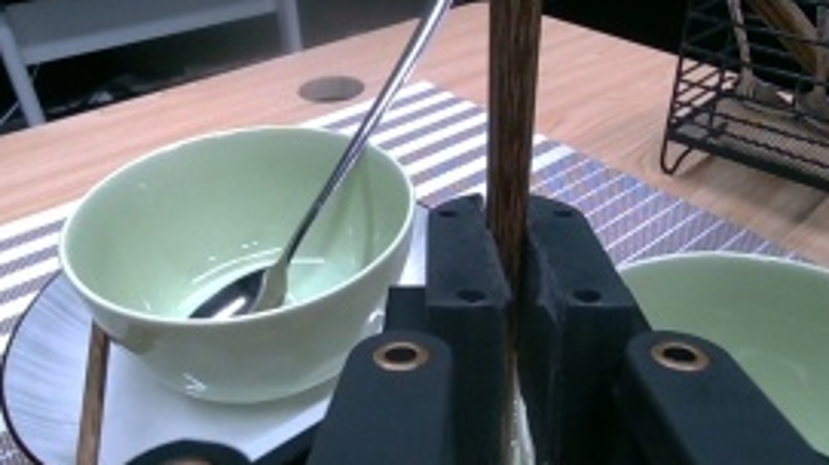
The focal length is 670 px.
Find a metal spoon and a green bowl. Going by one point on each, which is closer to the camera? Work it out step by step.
Metal spoon: at (252, 295), depth ~ 24.9 cm
Green bowl: at (188, 218), depth ~ 27.5 cm
Depths: 24.9 < 27.5
Answer: metal spoon
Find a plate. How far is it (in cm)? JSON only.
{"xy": [157, 417], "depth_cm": 24.2}
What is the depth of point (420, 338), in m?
0.073
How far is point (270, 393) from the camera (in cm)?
22.3
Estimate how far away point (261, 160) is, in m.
0.284
